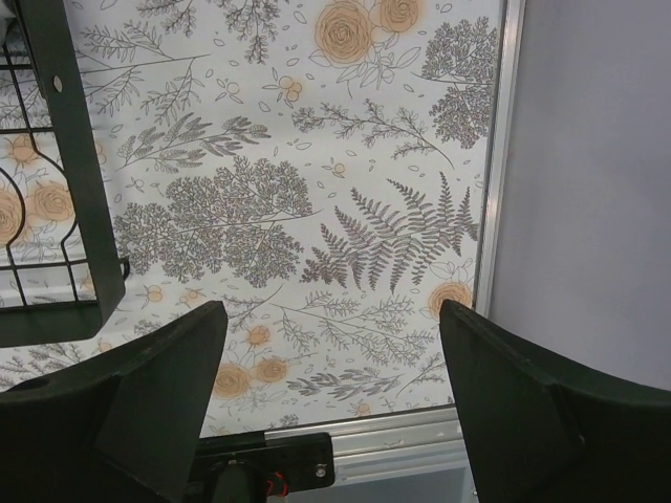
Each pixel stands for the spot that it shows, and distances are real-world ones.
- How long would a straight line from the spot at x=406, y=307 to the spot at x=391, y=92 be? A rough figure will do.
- 18cm
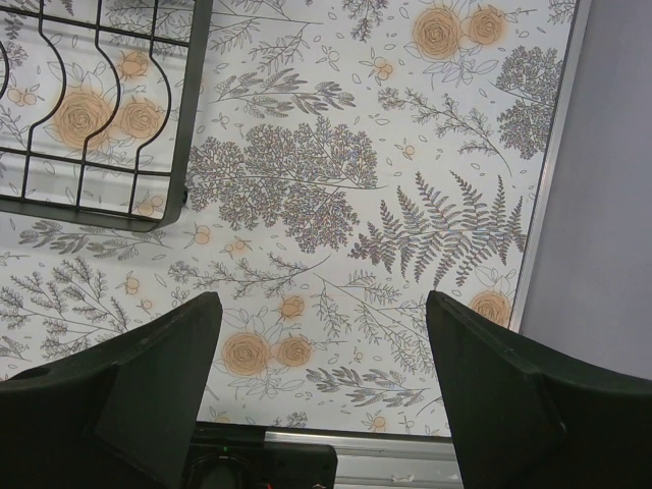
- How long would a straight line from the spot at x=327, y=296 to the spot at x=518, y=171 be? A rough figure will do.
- 19cm
